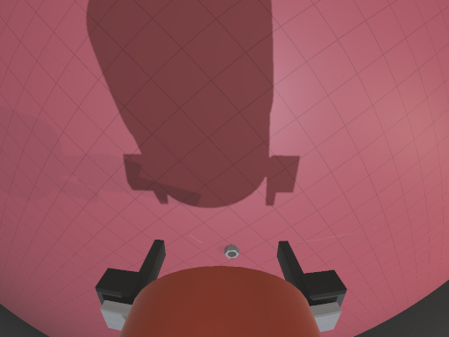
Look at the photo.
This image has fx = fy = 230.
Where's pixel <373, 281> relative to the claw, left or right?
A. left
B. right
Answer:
B
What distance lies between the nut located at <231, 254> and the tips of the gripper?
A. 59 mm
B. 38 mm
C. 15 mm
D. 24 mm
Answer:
A
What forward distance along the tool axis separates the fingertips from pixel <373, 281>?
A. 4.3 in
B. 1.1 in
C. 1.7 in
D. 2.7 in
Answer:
D
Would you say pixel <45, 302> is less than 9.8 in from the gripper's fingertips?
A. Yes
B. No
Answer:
B
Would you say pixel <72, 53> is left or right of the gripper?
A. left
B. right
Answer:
A
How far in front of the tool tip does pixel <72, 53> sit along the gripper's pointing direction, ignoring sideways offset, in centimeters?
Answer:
0.7 cm
